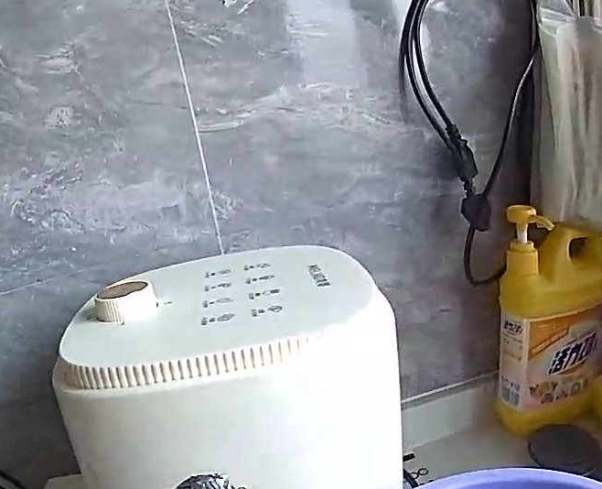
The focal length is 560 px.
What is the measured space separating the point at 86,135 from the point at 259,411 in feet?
0.94

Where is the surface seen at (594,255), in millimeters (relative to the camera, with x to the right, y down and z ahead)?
(317, -7, 552)

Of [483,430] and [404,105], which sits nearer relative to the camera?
[404,105]

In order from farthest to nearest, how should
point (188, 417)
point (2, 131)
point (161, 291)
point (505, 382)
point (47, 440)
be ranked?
point (505, 382), point (47, 440), point (2, 131), point (161, 291), point (188, 417)

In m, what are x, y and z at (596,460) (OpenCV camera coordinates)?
(0.314, 0.193, 0.493)

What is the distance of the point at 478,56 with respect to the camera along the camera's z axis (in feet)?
1.77

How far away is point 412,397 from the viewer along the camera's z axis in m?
0.58

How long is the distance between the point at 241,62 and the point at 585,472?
1.624 feet

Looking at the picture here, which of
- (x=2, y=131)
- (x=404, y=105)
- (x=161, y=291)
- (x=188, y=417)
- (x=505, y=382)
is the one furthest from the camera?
(x=505, y=382)

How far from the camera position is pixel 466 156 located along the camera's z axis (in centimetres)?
53.2

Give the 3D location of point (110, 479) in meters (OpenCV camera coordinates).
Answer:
(-0.102, 0.125, 0.271)

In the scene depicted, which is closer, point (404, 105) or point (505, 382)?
point (404, 105)

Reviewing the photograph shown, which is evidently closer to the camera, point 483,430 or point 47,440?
point 47,440

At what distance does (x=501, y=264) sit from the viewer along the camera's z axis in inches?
22.08

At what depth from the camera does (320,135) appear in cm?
49.9

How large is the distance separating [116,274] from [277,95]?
207 mm

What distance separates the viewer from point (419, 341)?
0.57 meters

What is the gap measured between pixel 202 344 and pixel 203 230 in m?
0.22

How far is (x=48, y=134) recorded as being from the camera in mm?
419

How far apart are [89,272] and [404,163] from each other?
0.997ft

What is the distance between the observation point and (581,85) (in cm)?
50.8

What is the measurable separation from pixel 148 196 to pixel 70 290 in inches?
4.06

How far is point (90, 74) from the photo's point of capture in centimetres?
42.4
